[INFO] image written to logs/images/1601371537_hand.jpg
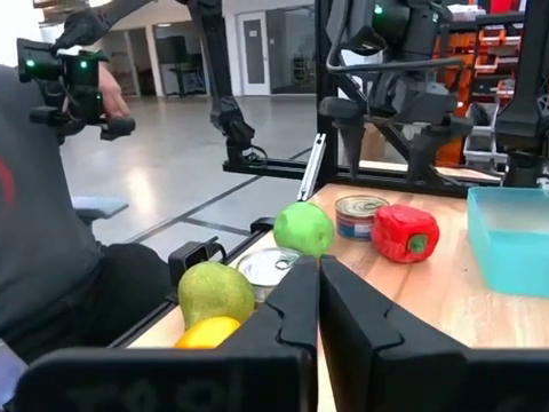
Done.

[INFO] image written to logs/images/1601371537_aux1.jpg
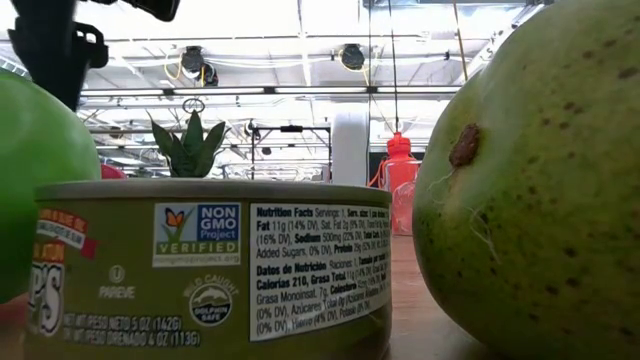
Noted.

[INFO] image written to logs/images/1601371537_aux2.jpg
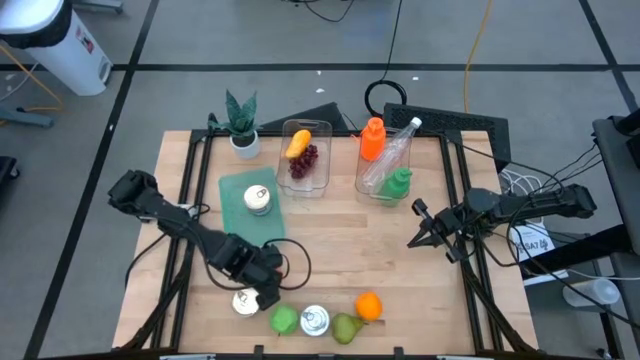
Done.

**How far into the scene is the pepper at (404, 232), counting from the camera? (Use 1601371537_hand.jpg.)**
1.5 feet

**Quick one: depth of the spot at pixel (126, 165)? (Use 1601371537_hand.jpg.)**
13.1 feet

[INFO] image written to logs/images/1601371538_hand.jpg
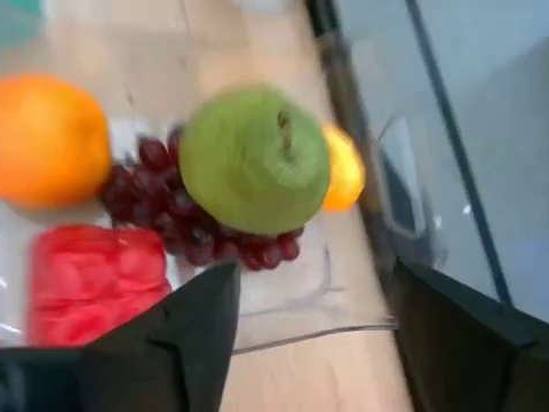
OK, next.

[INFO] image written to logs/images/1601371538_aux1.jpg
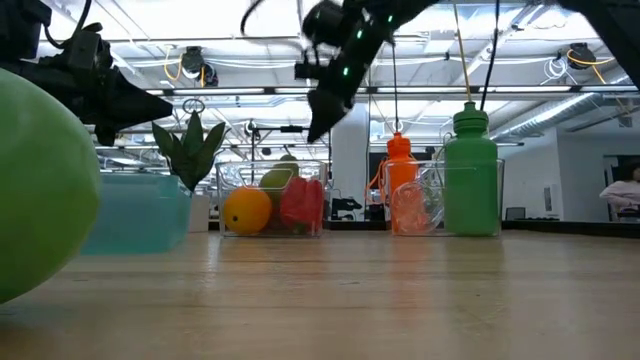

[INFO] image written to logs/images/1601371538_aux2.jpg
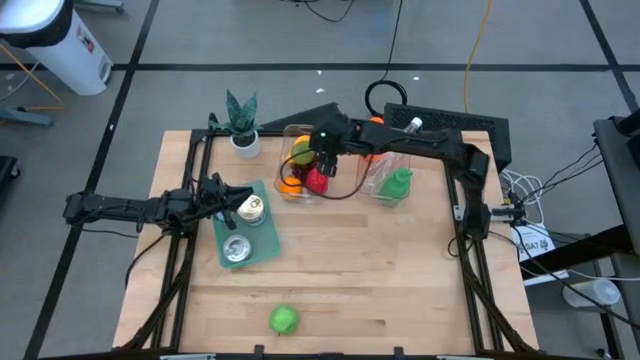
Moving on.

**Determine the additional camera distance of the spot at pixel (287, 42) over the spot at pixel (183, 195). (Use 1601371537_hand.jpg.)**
8.7 feet

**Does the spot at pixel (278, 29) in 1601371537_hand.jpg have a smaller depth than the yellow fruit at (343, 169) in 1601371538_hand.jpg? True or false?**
False

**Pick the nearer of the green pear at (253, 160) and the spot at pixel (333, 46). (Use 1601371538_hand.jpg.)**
The green pear at (253, 160)

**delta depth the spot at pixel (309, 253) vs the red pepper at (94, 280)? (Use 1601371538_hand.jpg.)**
0.4 feet

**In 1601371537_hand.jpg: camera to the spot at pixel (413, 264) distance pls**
1.6 feet

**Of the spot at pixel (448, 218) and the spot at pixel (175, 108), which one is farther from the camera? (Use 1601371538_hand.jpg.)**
The spot at pixel (448, 218)

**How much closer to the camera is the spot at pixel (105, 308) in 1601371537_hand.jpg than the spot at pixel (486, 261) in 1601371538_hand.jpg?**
2.3 feet

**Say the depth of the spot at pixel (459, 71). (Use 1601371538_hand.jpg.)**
4.9 feet

